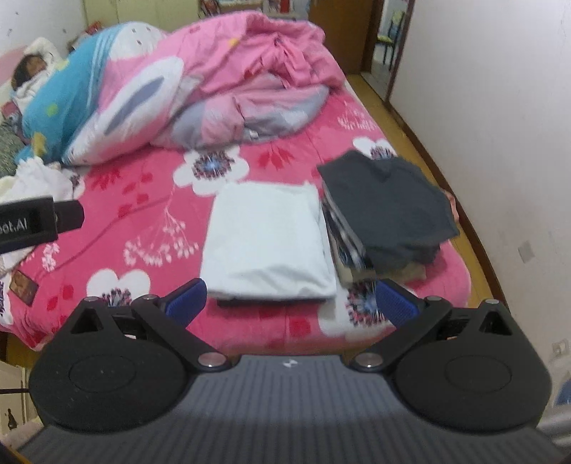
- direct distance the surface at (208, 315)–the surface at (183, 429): 52 cm
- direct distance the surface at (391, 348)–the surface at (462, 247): 152 cm
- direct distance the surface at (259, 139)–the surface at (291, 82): 33 cm
